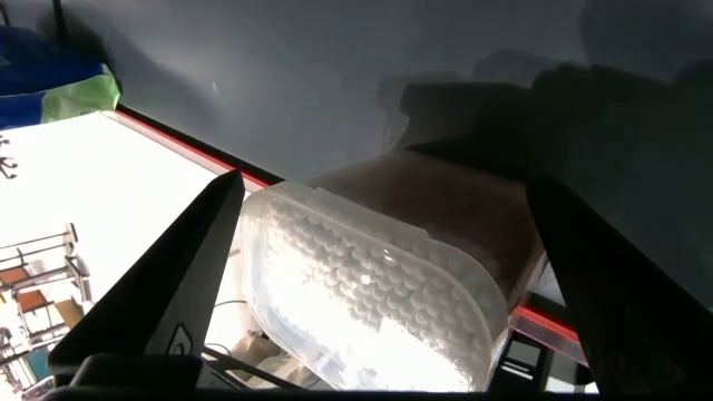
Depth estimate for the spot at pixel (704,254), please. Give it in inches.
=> 4.9
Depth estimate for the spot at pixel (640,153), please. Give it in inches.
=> 4.9
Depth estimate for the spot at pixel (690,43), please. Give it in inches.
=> 4.2
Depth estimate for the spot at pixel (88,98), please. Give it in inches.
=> 13.7
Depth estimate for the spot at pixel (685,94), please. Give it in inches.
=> 4.4
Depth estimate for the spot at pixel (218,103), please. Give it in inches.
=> 10.0
